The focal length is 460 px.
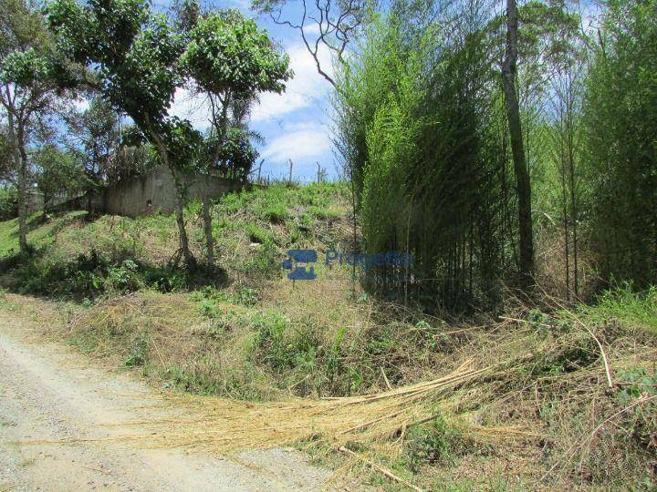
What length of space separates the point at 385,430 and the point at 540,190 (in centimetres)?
518

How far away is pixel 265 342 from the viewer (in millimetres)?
5582

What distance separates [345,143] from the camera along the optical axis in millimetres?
6602

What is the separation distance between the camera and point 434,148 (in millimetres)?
5875

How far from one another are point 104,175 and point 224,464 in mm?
15504

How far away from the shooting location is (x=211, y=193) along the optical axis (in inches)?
548

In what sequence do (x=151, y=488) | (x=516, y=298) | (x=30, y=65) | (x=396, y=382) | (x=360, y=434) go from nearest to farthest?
(x=151, y=488) < (x=360, y=434) < (x=396, y=382) < (x=516, y=298) < (x=30, y=65)

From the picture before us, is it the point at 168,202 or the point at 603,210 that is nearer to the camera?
the point at 603,210

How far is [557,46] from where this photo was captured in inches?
245

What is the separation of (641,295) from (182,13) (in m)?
11.9

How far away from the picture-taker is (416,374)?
4812 millimetres

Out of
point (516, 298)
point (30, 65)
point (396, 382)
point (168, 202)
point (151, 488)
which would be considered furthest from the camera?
point (168, 202)

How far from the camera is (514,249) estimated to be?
6.55m

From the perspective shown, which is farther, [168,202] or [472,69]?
[168,202]

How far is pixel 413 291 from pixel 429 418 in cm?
258

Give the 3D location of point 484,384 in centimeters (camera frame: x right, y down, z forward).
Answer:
(137, 122, 407)

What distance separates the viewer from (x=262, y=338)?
5605 mm

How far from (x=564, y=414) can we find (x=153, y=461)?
300 cm

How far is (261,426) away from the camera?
3945 millimetres

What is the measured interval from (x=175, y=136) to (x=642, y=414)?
9.11 m

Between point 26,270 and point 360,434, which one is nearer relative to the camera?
point 360,434

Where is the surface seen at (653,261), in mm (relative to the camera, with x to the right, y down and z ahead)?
(3691, 171, 5223)

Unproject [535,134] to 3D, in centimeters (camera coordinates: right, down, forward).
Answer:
(292, -158, 650)
